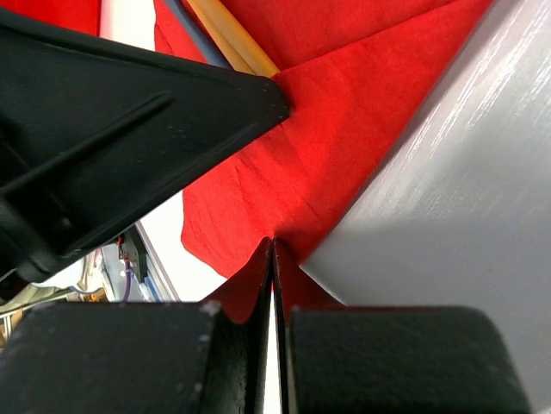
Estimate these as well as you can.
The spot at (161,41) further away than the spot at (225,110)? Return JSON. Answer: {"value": true}
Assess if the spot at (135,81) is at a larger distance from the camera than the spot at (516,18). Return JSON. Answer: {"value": true}
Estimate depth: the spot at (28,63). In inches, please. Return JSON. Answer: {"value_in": 3.4}
